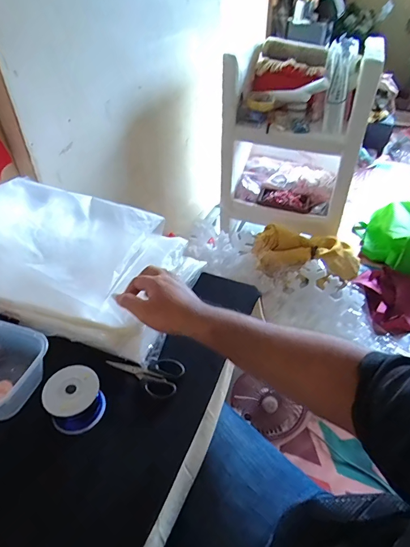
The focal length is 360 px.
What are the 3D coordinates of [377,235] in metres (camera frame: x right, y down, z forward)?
(0.735, -0.161, 1.554)

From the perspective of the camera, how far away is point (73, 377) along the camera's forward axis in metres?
0.46

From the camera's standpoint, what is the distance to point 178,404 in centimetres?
48.8

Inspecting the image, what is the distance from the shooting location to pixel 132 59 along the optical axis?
986 millimetres

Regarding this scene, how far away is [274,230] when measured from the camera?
4.203 ft

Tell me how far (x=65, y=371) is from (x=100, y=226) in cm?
28.9

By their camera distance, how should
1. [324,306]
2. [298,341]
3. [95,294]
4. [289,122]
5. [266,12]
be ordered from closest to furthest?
[298,341] → [95,294] → [324,306] → [289,122] → [266,12]

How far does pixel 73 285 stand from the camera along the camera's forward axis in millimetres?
581

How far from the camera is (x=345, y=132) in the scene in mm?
1257

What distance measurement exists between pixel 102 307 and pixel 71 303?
50 millimetres

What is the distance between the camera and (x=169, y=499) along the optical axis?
471 millimetres

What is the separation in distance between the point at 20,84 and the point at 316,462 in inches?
42.63

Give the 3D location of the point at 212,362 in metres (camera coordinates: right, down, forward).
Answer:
(0.010, 0.129, 0.525)

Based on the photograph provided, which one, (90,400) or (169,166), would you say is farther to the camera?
(169,166)

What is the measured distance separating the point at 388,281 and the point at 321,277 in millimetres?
362

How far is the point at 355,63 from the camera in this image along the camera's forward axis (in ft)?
4.13

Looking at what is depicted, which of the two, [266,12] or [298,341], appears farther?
[266,12]

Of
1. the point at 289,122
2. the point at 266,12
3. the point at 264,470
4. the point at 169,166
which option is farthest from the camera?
the point at 266,12

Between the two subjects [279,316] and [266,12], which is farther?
[266,12]

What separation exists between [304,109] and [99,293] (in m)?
1.06

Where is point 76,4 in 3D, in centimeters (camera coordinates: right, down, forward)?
(-26.0, -54.7, 74.0)

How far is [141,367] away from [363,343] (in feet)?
2.77

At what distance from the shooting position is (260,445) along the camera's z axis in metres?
0.55
